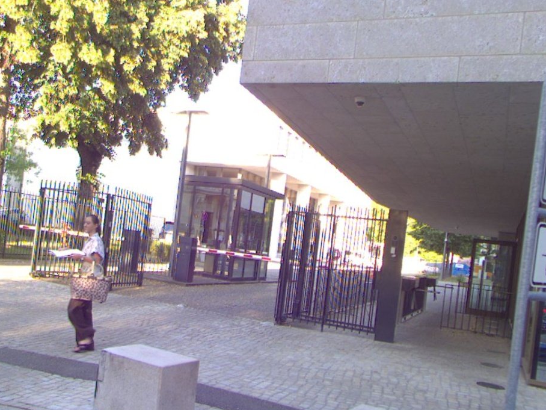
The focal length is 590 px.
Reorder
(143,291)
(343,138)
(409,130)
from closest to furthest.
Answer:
(409,130), (343,138), (143,291)

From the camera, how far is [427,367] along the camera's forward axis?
26.4 feet

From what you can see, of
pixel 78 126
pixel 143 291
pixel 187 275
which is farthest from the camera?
pixel 78 126

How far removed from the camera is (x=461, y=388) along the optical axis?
6977 millimetres

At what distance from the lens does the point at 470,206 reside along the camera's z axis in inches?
653

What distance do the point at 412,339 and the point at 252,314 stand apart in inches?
123

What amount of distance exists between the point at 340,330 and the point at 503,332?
5.43 m

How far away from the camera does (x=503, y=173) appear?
35.3 ft

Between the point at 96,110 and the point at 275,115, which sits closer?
the point at 275,115

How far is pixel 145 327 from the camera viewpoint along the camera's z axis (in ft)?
28.6

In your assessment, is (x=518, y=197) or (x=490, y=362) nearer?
(x=490, y=362)

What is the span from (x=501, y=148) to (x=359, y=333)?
156 inches

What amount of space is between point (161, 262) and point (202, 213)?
12.0 meters

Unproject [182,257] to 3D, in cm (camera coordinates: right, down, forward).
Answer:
(-240, 134, 1538)

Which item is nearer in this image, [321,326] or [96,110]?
[321,326]

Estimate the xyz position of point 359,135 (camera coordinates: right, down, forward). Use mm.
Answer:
(1187, -939, 8674)

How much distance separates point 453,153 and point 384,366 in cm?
338

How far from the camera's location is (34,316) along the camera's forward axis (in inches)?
335

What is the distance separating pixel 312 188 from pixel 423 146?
59.8m

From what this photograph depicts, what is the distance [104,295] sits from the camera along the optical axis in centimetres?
645

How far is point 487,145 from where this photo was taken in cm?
853

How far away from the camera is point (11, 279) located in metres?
12.3

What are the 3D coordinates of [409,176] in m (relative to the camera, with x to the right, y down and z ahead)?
(2.67, -0.52, 12.25)
